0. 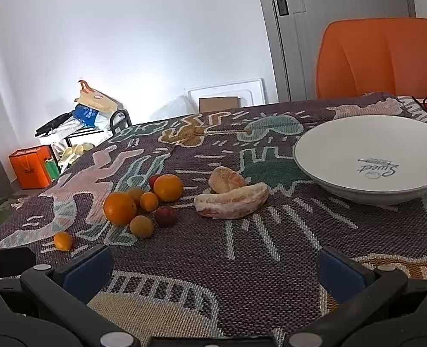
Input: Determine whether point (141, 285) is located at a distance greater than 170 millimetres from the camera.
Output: Yes
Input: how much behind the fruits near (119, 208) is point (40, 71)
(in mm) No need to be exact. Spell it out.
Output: One thousand seven hundred thirty-two millimetres
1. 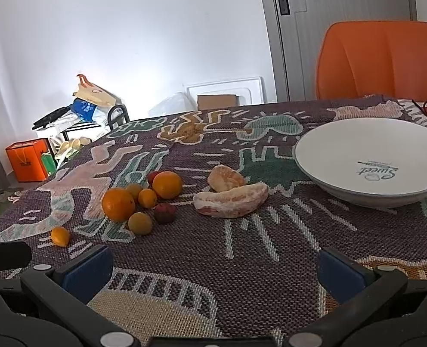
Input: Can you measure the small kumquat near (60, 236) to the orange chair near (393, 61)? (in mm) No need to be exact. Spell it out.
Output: Nine hundred six millimetres
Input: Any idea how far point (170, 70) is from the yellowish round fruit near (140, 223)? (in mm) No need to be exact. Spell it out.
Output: One thousand seven hundred ten millimetres
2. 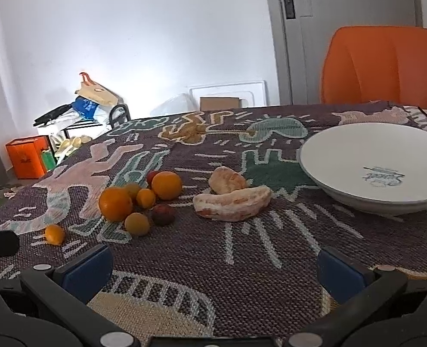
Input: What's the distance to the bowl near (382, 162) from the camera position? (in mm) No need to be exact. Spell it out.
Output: Three hundred seventy-five millimetres
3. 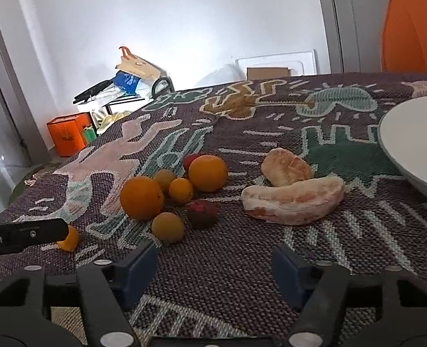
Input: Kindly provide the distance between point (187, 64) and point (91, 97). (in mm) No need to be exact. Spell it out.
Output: Six hundred sixty-eight millimetres
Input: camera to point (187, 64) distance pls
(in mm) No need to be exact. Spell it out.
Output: One thousand nine hundred eleven millimetres
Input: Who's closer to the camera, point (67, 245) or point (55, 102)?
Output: Point (67, 245)
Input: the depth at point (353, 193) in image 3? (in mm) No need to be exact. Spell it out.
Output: Two hundred forty-nine millimetres
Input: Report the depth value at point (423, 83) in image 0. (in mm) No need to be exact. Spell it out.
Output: Seven hundred thirty-five millimetres
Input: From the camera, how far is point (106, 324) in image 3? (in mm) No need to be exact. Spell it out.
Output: Sixty-two millimetres
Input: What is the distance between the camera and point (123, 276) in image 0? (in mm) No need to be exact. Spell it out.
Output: Two hundred ninety-nine millimetres
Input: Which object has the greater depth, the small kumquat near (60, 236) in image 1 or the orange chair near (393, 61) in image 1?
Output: The orange chair
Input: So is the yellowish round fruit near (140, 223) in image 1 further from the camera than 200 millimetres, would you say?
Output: Yes
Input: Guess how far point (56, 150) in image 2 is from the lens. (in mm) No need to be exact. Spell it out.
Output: Two thousand one hundred forty-nine millimetres
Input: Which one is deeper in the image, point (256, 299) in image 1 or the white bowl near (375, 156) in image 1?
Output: The white bowl near (375, 156) in image 1
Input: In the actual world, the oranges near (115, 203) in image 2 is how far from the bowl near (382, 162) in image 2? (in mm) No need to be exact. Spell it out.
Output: Three hundred thirty-three millimetres
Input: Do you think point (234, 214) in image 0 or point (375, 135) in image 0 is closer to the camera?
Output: Point (234, 214) in image 0
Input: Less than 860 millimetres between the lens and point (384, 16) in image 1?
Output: No
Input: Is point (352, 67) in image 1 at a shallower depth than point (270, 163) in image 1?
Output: No
